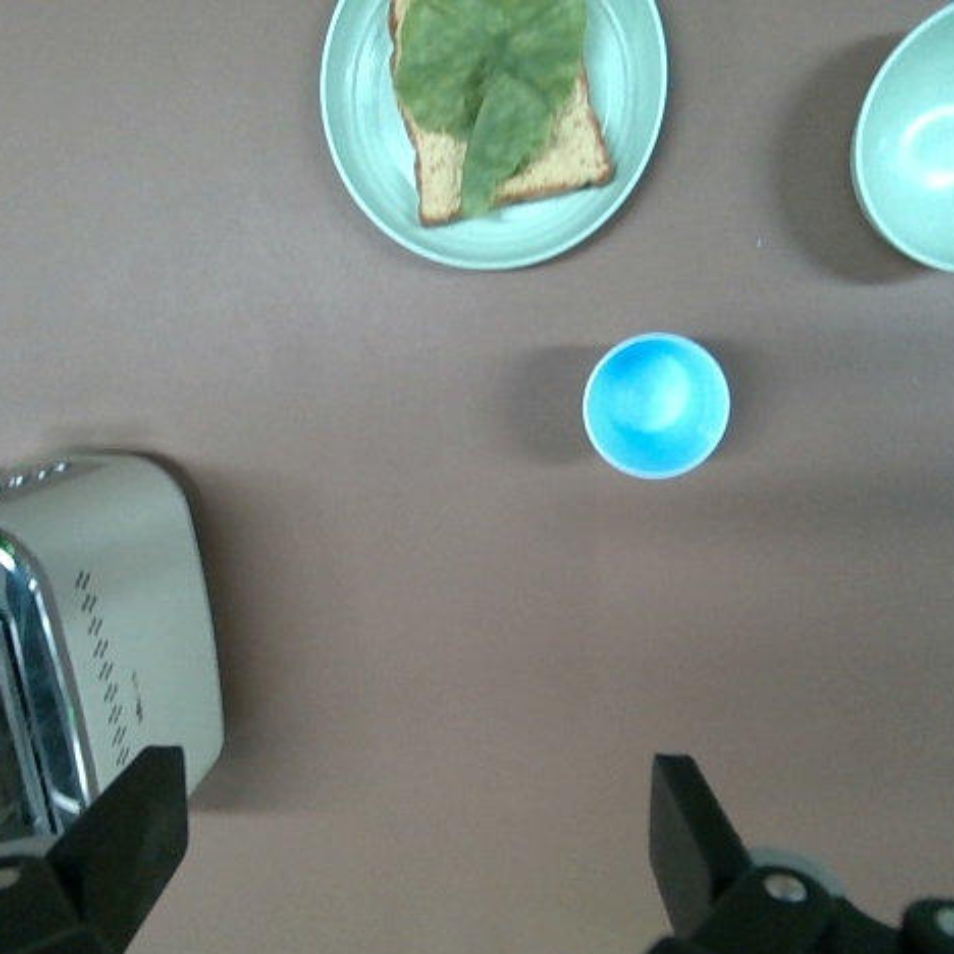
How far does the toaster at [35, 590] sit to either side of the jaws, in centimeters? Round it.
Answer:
left by 20
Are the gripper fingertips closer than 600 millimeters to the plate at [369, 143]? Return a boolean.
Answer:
True
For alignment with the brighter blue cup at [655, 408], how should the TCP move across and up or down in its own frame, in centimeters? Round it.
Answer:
right by 13, then up by 9
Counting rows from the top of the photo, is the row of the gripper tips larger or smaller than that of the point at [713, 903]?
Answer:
Smaller
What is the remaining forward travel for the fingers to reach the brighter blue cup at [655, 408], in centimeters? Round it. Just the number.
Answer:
35
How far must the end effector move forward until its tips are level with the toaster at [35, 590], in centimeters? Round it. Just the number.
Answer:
22
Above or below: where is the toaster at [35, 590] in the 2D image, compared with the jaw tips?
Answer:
Above
